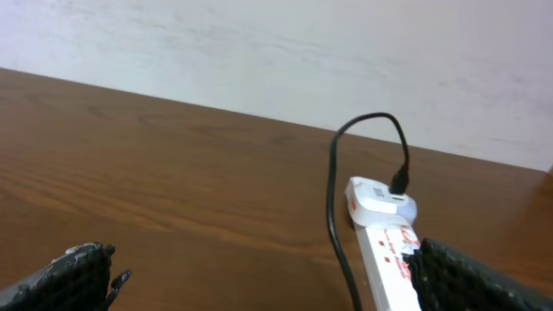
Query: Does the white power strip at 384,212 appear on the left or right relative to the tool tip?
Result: Right
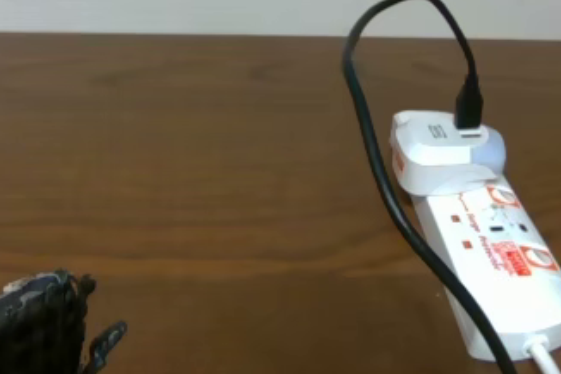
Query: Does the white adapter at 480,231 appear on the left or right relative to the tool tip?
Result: Right
